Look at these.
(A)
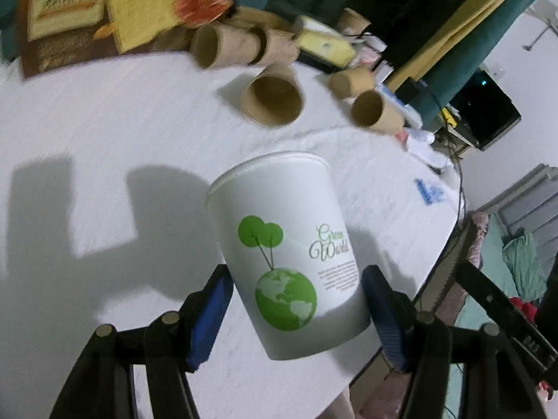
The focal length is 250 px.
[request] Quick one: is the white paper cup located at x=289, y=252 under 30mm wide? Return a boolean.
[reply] False
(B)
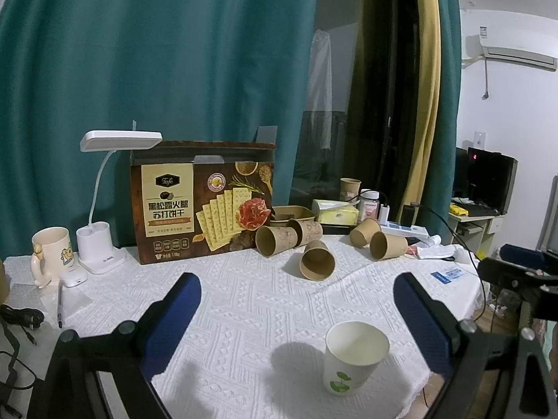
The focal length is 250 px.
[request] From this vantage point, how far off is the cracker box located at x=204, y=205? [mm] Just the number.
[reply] 506
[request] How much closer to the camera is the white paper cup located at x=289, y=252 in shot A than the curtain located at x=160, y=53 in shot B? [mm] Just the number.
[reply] 334
